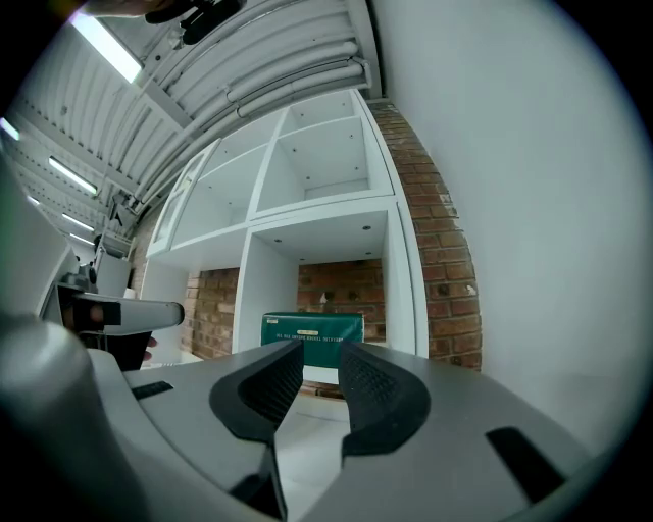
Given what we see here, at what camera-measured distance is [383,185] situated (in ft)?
0.789

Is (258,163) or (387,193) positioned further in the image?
(258,163)

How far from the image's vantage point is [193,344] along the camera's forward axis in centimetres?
62.8

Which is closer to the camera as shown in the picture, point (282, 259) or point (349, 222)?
point (349, 222)

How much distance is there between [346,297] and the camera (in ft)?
1.627

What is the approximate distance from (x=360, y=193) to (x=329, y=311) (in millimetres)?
380

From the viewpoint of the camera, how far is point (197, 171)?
1.656ft

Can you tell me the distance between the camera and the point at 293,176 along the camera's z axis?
0.492m

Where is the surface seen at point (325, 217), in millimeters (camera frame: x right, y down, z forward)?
(1, -74, 246)

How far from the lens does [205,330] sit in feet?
2.058

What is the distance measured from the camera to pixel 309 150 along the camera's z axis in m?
0.433

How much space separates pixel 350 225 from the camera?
0.874ft

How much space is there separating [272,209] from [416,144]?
839 mm

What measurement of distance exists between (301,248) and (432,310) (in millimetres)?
432

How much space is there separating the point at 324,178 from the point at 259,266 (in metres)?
0.434

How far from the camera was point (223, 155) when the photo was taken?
24.61 inches

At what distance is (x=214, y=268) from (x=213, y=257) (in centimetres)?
18.3

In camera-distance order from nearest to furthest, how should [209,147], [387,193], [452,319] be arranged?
[387,193] < [452,319] < [209,147]

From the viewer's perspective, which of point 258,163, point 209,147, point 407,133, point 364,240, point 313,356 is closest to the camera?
point 313,356

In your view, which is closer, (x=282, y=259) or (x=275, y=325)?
(x=275, y=325)

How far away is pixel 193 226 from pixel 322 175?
55.4 cm

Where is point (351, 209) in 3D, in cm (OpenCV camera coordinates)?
(4.1, -8.5, 23.7)

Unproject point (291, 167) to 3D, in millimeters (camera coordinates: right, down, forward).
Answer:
(-118, -329, 477)
